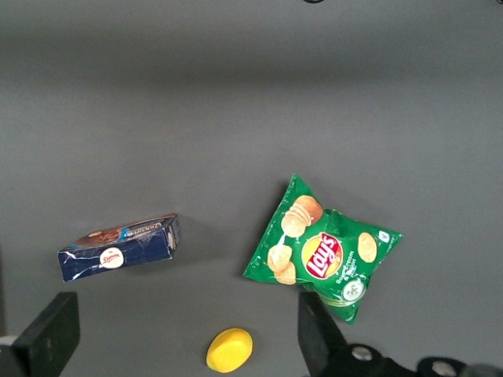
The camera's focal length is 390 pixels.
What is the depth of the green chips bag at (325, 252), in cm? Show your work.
True size ≈ 17.1 cm
Edges: (268, 224), (371, 275)
Apparent size = √((371 - 268)² + (275 - 224)²) = 115 px
Depth = focal length · true size / apparent size = 390 · 17.1 / 115 = 58.0 cm
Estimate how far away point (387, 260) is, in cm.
64.2
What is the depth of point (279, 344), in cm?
64.4
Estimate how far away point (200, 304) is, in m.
0.636
